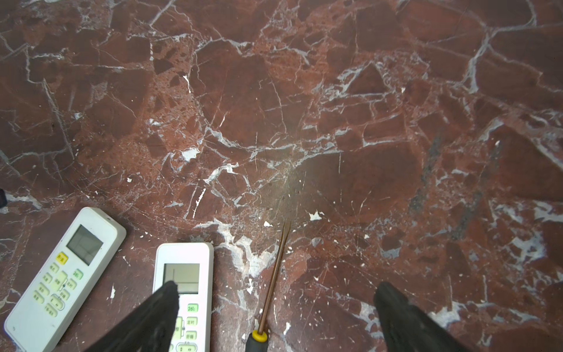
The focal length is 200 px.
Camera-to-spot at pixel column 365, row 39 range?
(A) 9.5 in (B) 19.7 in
(A)
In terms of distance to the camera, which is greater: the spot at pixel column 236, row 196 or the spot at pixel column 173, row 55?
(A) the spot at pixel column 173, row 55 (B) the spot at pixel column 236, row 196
(A)
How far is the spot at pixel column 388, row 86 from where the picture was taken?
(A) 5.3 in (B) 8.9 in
(B)
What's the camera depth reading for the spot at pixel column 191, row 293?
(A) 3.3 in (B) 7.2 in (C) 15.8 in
(B)
